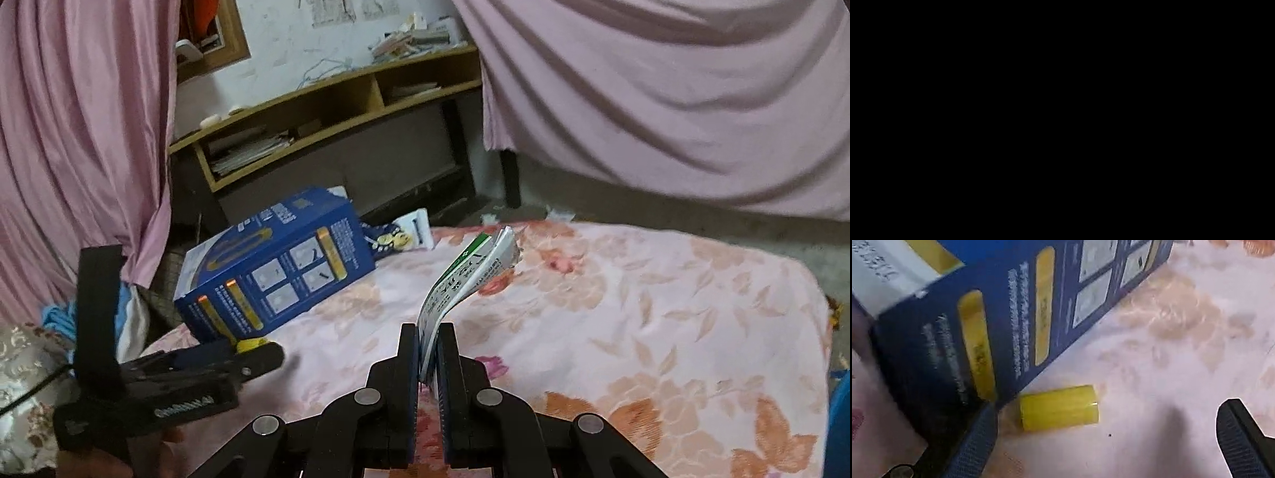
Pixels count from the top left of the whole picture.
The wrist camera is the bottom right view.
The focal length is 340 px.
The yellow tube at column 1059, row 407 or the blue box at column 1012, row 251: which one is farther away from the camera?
The yellow tube

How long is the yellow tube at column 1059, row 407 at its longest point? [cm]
2.9 cm

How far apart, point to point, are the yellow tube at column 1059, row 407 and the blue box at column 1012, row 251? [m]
0.061 m

